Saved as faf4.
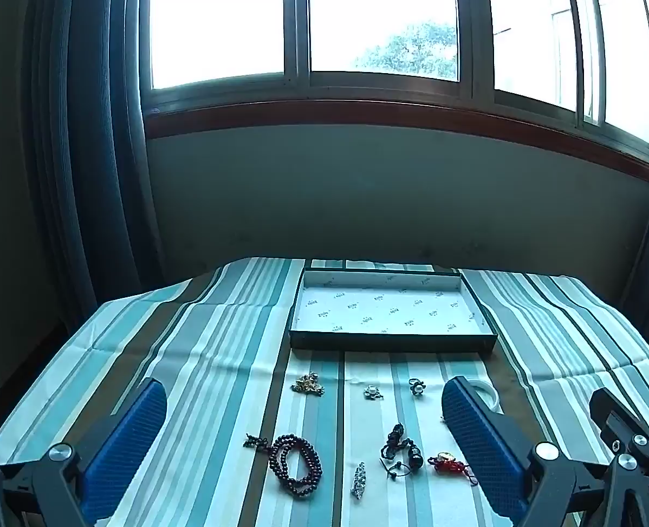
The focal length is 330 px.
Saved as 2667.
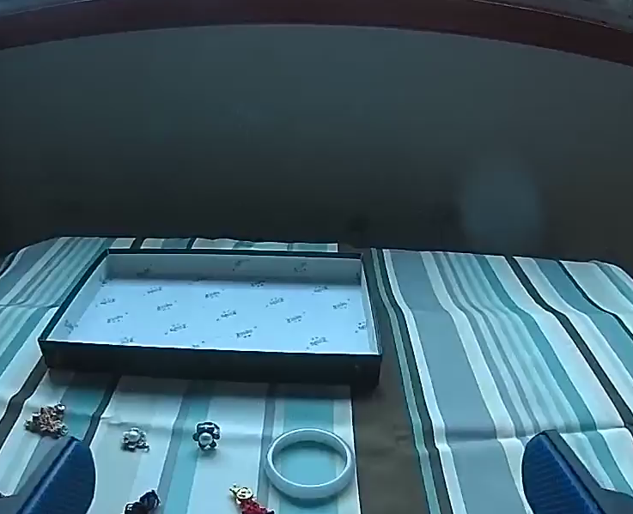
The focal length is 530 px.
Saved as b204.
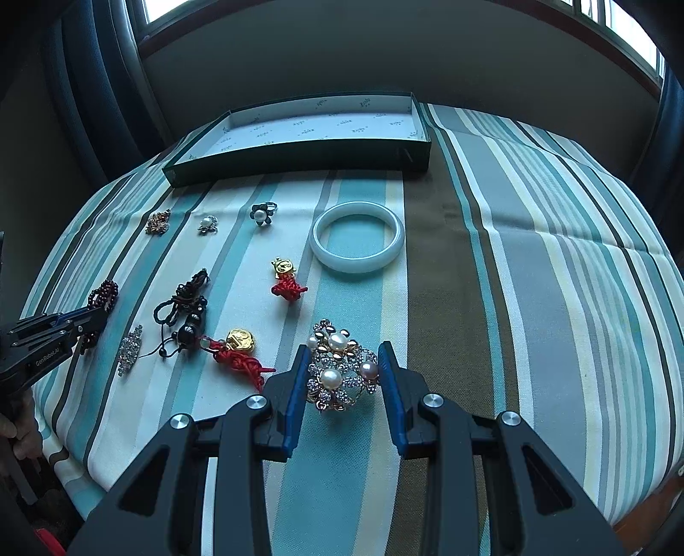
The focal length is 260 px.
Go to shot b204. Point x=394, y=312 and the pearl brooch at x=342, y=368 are 55 millimeters apart.
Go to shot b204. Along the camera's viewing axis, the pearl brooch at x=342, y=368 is 122 millimeters out.
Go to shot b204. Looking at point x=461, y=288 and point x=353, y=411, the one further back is point x=461, y=288.
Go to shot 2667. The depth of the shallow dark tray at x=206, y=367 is 475 millimeters.
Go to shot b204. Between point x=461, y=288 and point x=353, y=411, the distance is 104 millimeters.
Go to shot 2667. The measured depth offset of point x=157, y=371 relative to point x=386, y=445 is 67 millimeters.
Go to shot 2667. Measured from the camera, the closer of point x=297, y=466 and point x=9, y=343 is point x=297, y=466.
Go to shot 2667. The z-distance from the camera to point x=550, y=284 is 723 millimeters.
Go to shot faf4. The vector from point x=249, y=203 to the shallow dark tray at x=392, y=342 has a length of 697 millimeters.
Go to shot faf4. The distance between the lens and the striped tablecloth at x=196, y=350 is 487 millimeters.
